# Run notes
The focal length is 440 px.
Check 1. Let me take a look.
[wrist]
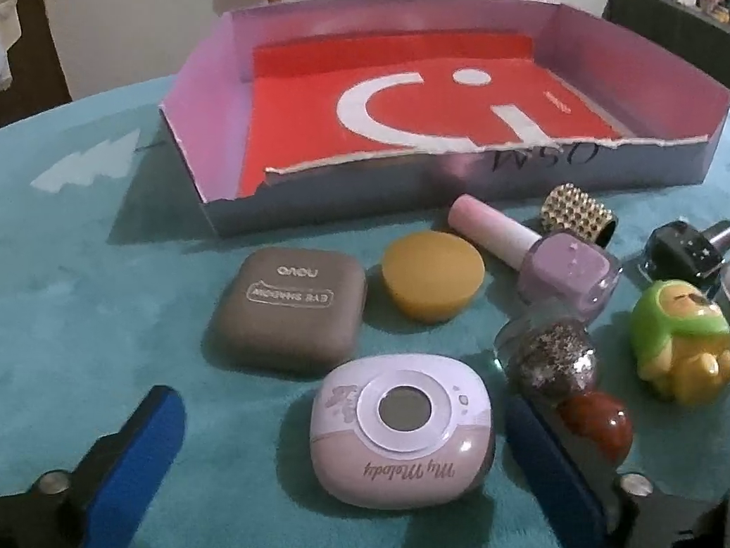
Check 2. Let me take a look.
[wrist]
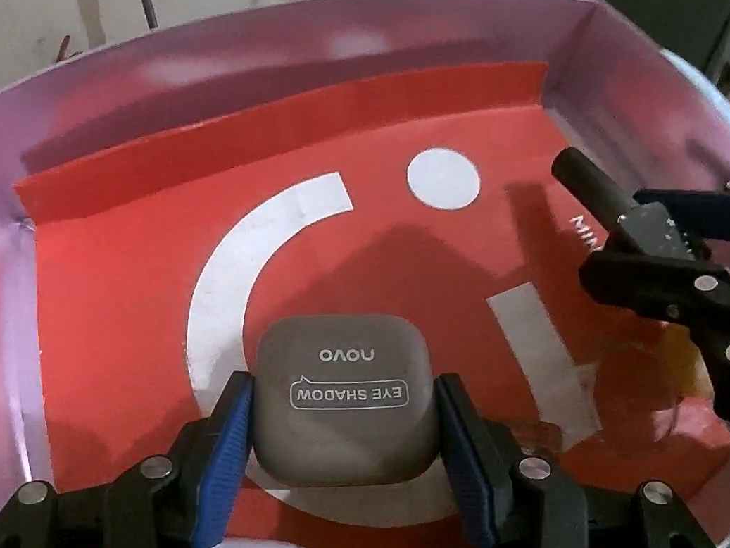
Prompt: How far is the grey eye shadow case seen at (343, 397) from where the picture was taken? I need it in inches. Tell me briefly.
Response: Close to 4.1 inches.

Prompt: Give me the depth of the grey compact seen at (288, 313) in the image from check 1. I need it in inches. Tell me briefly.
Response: 5.6 inches.

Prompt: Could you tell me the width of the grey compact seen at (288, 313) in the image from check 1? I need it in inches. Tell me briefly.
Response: Around 2.0 inches across.

